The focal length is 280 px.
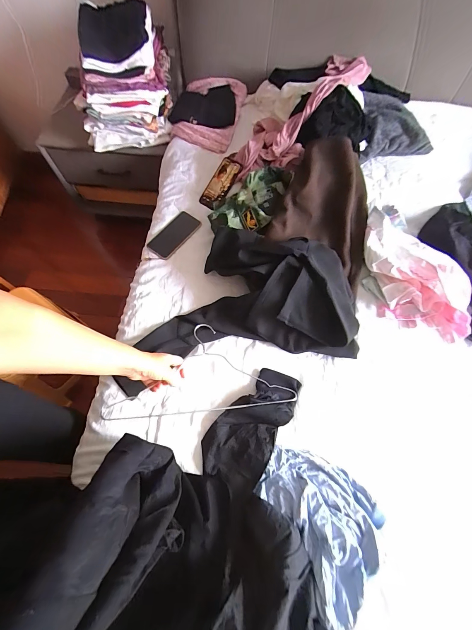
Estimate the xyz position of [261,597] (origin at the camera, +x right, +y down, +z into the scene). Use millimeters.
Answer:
(40, 441, 431)

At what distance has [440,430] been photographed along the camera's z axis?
1.991 ft

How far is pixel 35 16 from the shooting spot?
34.47 inches

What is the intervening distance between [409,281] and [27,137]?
5.533 ft

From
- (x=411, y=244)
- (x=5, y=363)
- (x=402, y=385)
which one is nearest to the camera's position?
(x=5, y=363)

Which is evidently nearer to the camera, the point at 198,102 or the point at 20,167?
the point at 198,102

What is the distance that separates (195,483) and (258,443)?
0.481ft

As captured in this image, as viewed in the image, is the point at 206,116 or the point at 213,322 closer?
the point at 213,322

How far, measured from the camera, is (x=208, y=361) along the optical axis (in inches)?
25.13

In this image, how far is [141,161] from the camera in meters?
1.026

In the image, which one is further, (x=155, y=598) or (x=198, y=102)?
(x=198, y=102)

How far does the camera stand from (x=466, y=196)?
83.9cm

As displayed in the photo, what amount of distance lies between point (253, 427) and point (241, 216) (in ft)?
1.789

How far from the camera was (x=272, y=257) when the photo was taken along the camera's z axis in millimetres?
637

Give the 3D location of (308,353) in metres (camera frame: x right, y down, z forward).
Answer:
(0.179, 0.095, 0.679)

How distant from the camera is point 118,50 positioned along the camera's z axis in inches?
32.95

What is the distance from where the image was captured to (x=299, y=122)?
2.582 feet

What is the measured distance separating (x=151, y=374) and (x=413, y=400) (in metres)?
0.591

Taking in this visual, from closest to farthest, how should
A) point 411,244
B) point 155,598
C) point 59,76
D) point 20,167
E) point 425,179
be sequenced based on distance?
point 155,598, point 411,244, point 425,179, point 59,76, point 20,167

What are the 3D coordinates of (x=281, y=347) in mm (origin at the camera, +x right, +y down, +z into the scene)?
(111, 79, 670)

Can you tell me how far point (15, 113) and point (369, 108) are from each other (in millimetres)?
1418

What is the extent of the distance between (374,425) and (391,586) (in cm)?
27.6

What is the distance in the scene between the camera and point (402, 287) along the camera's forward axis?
0.702 m
